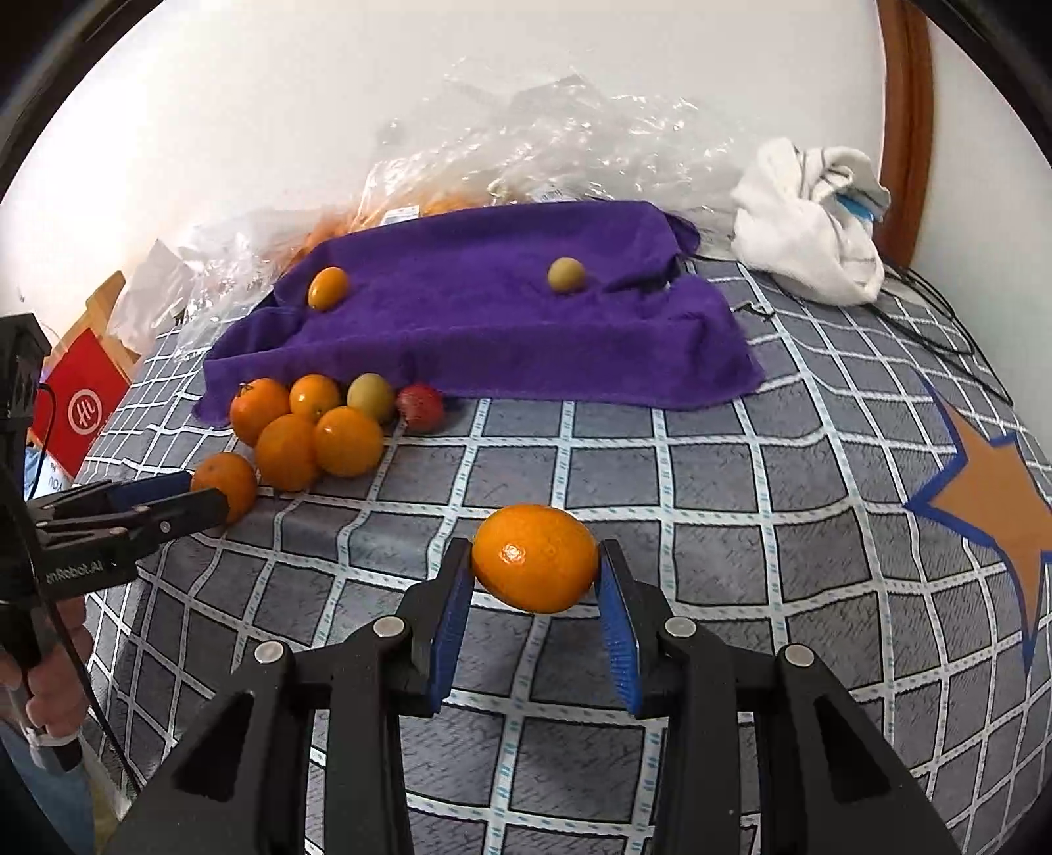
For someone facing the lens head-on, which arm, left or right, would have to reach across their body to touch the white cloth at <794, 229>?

right

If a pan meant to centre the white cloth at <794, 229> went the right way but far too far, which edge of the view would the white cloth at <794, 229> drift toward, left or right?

left

